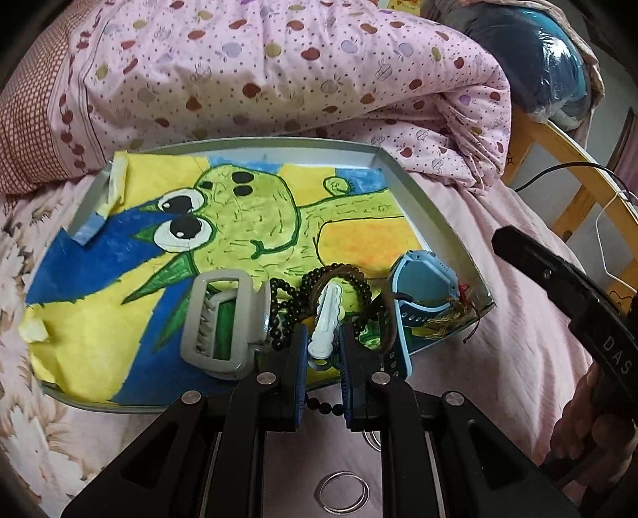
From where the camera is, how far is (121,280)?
145 mm

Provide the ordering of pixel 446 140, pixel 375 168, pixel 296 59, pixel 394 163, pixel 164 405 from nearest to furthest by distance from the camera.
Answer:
pixel 164 405 → pixel 296 59 → pixel 394 163 → pixel 375 168 → pixel 446 140

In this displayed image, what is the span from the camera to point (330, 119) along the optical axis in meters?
0.269

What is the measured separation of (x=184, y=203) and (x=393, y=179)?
0.242 meters

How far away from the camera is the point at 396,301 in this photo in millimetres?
134

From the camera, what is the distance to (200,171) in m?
0.229

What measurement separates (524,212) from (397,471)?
476 mm

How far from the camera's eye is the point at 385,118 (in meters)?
0.318

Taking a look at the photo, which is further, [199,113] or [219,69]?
[199,113]

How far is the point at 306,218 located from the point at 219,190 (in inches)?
3.74

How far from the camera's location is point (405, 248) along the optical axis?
0.232 metres

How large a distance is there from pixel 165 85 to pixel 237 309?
8.77 inches

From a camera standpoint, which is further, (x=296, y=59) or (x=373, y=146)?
(x=373, y=146)

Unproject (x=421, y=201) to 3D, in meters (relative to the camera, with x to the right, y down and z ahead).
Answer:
(0.113, -0.076, 0.251)

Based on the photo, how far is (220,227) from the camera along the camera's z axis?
19.7 cm

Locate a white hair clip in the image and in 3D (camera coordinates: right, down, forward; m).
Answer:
(327, 319), at (0.004, 0.026, 0.124)

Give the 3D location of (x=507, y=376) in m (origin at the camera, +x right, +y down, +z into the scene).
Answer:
(0.171, 0.098, 0.158)

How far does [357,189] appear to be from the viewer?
0.904ft
